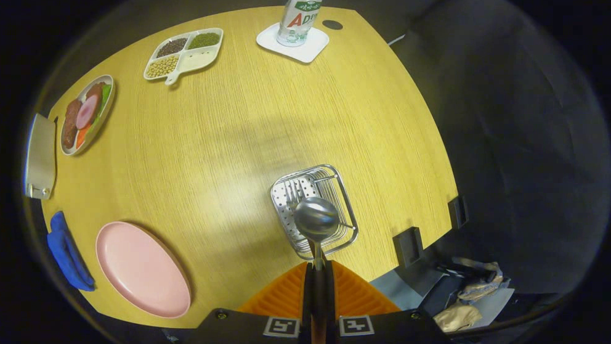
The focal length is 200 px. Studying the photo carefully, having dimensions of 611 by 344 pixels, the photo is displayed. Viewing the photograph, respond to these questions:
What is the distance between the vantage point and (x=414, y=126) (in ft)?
1.297

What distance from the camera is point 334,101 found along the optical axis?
1.169 feet

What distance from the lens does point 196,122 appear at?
293mm

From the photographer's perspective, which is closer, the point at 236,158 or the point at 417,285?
the point at 236,158

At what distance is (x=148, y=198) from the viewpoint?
0.250 m

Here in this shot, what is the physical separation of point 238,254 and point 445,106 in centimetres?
75.7

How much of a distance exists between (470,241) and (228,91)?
112.5 cm

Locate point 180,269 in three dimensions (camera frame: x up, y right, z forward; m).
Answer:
(-0.157, -0.189, 0.221)

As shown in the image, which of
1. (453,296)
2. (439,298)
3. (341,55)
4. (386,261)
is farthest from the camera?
(439,298)

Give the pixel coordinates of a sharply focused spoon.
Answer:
(316, 219)

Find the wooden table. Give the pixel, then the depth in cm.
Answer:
(242, 135), 30.6 cm

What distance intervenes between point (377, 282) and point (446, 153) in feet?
4.025

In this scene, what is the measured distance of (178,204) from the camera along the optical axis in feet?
0.858

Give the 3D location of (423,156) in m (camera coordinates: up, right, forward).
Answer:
(0.042, 0.255, 0.386)

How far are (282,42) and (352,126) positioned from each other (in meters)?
0.259

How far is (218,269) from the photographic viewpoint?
0.255 metres

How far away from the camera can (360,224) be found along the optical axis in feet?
1.059

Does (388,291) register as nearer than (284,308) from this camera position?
No

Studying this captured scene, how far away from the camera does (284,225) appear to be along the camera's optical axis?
0.284m
